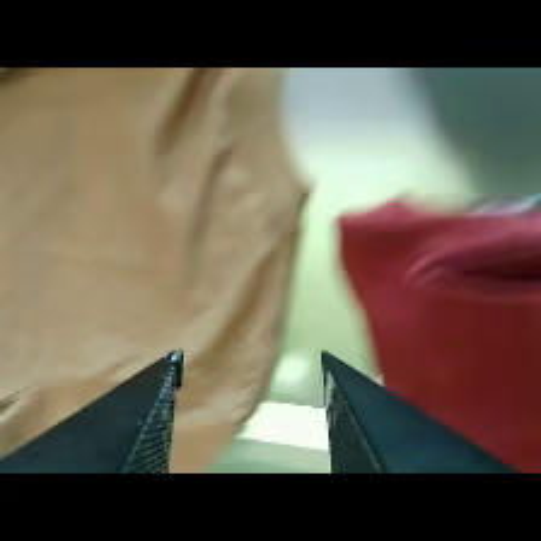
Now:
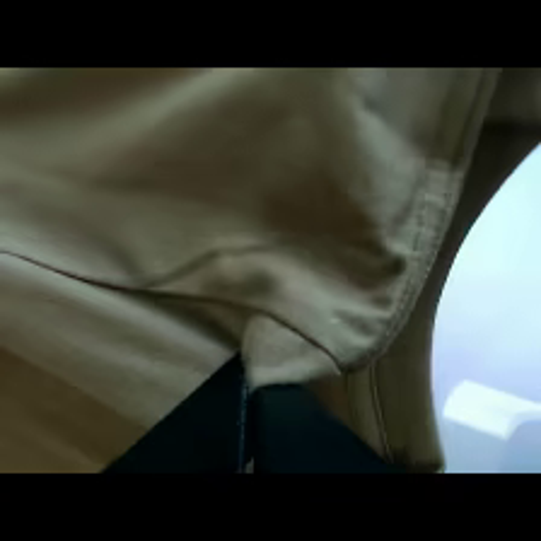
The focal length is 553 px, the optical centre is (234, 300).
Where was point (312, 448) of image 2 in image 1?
on the gripper
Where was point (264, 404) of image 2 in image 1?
on the gripper
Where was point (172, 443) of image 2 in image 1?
on the gripper
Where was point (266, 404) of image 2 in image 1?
on the gripper
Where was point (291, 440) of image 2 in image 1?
on the gripper
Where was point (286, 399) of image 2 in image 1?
on the gripper
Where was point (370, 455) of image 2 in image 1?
on the gripper
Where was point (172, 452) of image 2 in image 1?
on the gripper
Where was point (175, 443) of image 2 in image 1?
on the gripper
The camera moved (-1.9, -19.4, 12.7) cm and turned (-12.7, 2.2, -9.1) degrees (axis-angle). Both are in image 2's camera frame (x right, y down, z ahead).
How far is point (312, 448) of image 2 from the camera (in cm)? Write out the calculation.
Same point in image 1: it moves with the camera, so can't triangulate
Depth by eye: about 10.6 cm
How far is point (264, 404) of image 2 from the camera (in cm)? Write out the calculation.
Same point in image 1: it moves with the camera, so can't triangulate
Depth by eye: about 13.1 cm
